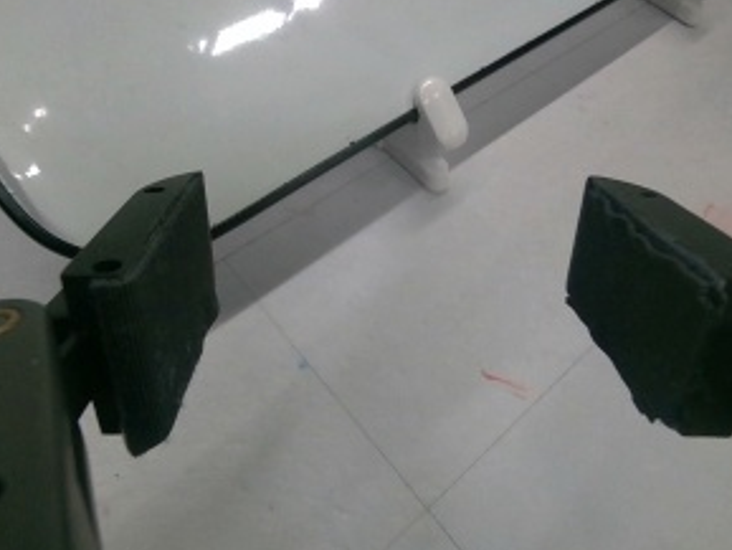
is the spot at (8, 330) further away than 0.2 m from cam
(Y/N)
N
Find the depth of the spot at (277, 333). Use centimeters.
16.0 cm
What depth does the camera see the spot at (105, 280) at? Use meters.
0.072 m
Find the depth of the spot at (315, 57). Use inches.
5.9 in
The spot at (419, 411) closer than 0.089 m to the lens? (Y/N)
N
